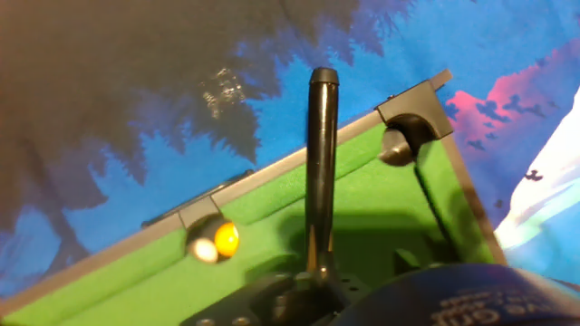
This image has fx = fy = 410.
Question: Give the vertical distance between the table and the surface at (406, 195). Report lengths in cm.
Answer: 5.3

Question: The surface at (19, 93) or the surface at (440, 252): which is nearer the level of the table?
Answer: surface at (19, 93)

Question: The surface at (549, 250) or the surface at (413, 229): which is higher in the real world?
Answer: surface at (413, 229)

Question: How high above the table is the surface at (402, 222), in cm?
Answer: 5.2

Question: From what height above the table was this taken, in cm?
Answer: 33.4

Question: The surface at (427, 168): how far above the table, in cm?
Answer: 6.9

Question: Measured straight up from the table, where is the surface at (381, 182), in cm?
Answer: 5.2

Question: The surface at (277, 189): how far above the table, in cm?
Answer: 6.8

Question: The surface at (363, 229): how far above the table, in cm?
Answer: 5.0

